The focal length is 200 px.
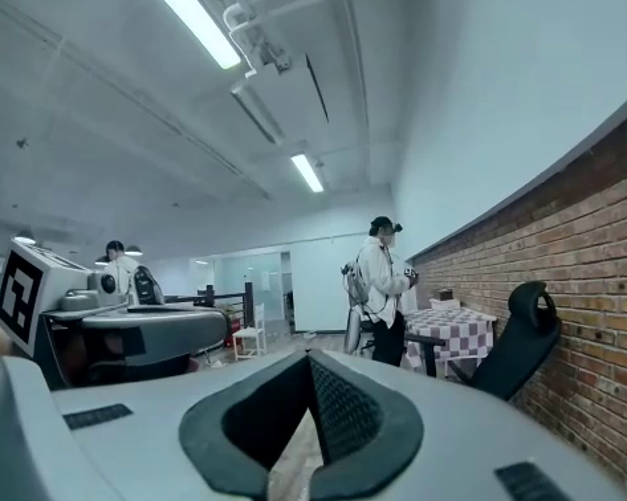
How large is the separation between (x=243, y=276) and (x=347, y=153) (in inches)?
151.35

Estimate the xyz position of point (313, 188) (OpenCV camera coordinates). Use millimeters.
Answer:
(3, -1171, 3698)

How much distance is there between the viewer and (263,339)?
3181 millimetres

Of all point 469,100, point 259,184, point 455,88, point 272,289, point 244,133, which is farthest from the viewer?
point 272,289

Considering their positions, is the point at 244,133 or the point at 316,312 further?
the point at 316,312

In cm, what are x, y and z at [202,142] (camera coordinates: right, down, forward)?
(-173.3, -169.7, 266.1)

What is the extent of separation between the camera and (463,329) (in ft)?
3.666

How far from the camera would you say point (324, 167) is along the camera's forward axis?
11.444 feet

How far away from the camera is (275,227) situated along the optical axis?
15.573ft

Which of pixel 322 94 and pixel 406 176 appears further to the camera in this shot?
pixel 406 176

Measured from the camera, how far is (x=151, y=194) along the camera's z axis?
3878 mm

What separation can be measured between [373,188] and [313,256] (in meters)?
2.028

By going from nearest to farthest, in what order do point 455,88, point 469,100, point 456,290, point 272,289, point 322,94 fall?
point 469,100, point 455,88, point 456,290, point 322,94, point 272,289

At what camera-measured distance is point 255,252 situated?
5030 millimetres

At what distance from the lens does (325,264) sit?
14.412 feet

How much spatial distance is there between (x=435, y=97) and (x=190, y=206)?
557.5cm

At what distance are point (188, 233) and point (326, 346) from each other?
449.2 centimetres

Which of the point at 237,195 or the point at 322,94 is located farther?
the point at 237,195

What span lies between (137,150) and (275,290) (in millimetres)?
4058

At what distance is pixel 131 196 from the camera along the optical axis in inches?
147.12

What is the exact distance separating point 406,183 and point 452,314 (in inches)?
81.16

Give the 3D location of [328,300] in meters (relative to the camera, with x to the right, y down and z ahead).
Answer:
(0.320, 1.082, 4.265)

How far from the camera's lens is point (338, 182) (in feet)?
13.475
